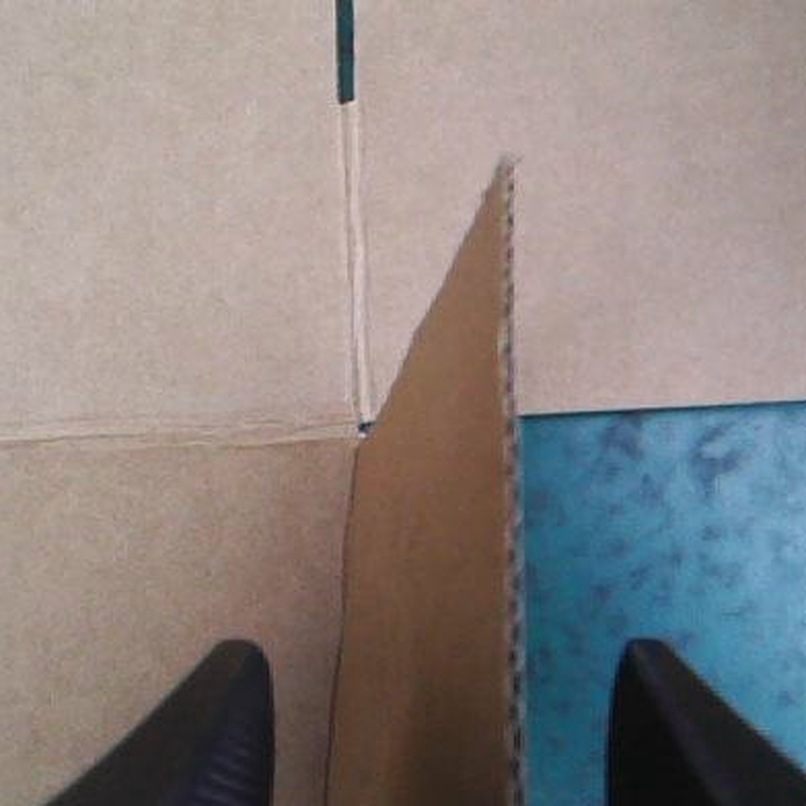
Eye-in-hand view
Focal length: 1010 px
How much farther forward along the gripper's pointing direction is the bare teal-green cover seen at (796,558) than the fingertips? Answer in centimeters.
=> 4.9
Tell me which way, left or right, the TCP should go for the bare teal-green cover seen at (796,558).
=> right
